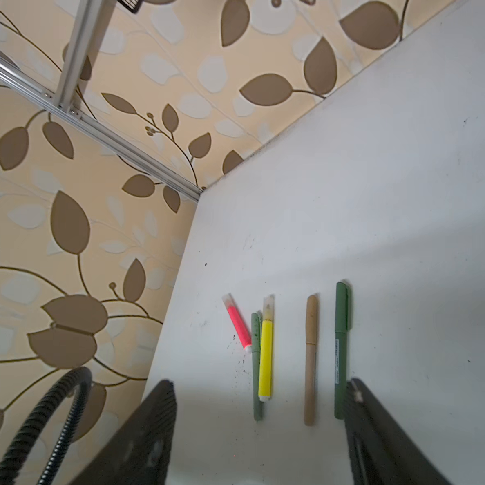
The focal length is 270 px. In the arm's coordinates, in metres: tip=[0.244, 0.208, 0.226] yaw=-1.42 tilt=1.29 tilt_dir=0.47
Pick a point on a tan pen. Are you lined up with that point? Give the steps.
Tan pen: pixel (310, 401)
Going straight down, the gripper lands at: (471, 445)
Offset right in the image ≈ -0.142 m
Offset up in the image ≈ 0.047 m
Image right, in the arm's axes = (cos(yaw), sin(yaw)) = (cos(-1.42), sin(-1.42)) = (0.150, -0.989)
Image up, in the arm's axes = (-sin(yaw), cos(yaw)) = (0.989, 0.150)
Move = offset right × image right + offset up × image up = -0.142 × (0.150, -0.989) + 0.047 × (0.989, 0.150) = (0.025, 0.147) m
Target = tip + move = (0.244, 0.208) + (0.025, 0.147) = (0.269, 0.355) m
Length of the move = √(0.025² + 0.147²) = 0.149 m
Lined up (within 0.02 m)? 0.149 ≥ 0.02, so no
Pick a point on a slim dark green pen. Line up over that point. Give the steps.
Slim dark green pen: pixel (255, 317)
Going straight down, the gripper lands at: (471, 445)
Offset right in the image ≈ -0.226 m
Offset up in the image ≈ 0.167 m
Image right, in the arm's axes = (cos(yaw), sin(yaw)) = (cos(-1.42), sin(-1.42)) = (0.150, -0.989)
Image up, in the arm's axes = (-sin(yaw), cos(yaw)) = (0.989, 0.150)
Move = offset right × image right + offset up × image up = -0.226 × (0.150, -0.989) + 0.167 × (0.989, 0.150) = (0.131, 0.249) m
Target = tip + move = (0.244, 0.208) + (0.131, 0.249) = (0.375, 0.457) m
Length of the move = √(0.131² + 0.249²) = 0.281 m
Lined up to begin with (within 0.02 m)? 0.281 ≥ 0.02, so no
